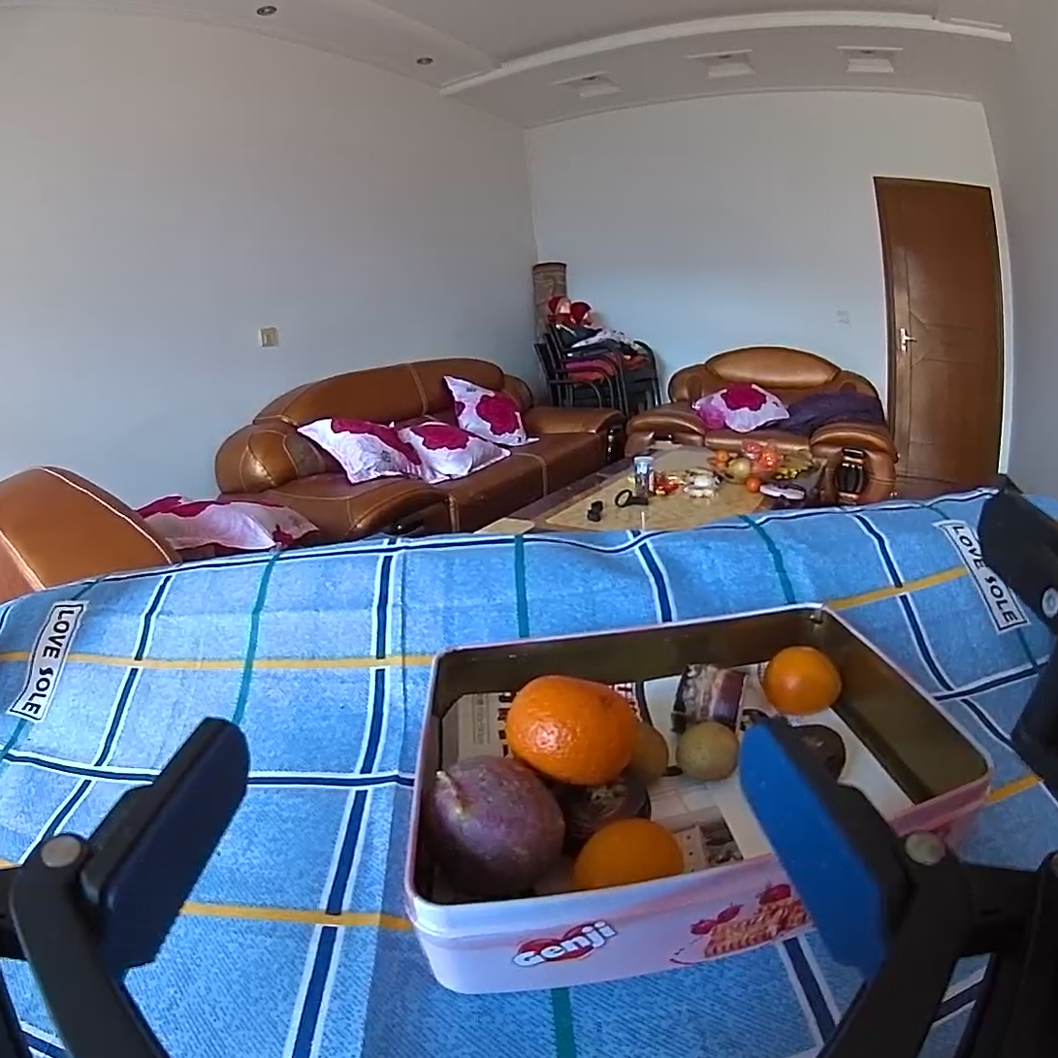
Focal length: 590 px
Q: Moving from the small yellowish fruit located at 706,750 to the purple fruit located at 494,819, does the horizontal pixel coordinate increase?
A: no
Q: Which object has less sideways clearance from the picture's left border, the small yellowish fruit located at 706,750 or the purple fruit located at 494,819?
A: the purple fruit
